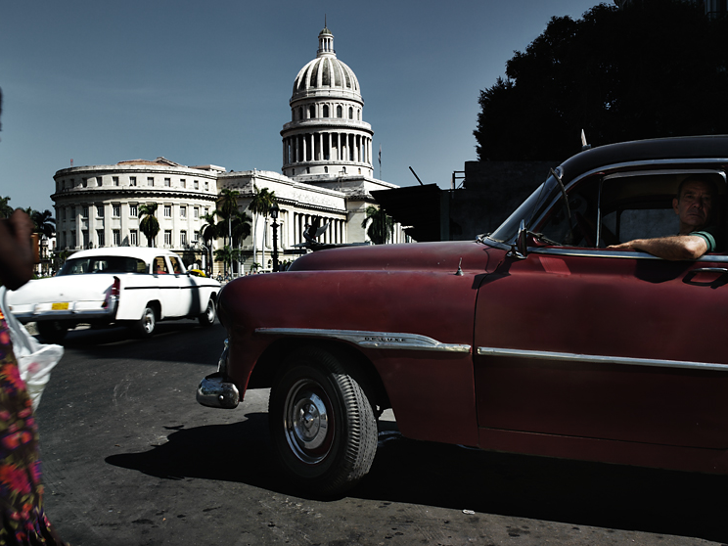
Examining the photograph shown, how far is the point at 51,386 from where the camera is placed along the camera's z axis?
7415mm

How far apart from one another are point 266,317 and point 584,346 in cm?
174

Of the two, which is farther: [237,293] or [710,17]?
[710,17]

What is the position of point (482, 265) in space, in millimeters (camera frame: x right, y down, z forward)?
(605, -37, 3416)

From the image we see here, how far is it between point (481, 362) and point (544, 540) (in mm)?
861

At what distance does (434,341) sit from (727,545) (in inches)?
63.4

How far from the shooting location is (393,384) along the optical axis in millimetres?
3471

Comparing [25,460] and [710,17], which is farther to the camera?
[710,17]

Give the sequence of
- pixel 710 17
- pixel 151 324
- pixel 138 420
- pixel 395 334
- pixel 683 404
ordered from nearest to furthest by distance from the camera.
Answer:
pixel 683 404
pixel 395 334
pixel 138 420
pixel 151 324
pixel 710 17

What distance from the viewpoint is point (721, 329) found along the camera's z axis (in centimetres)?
287

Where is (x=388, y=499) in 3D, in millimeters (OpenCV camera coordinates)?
(137, 1233, 3661)

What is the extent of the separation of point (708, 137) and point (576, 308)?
102cm

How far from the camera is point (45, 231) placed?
454cm

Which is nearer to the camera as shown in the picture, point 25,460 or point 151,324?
point 25,460

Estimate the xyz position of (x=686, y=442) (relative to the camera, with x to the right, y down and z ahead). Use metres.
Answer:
(1.41, 0.74, 2.92)

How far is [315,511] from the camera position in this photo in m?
3.52

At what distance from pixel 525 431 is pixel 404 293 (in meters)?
0.91

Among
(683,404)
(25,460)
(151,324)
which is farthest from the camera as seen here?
(151,324)

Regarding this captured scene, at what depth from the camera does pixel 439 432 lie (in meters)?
3.39

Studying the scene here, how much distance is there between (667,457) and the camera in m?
2.96

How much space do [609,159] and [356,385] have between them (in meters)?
1.72

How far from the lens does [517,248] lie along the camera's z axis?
330cm

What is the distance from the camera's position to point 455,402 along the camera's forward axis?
3.33m
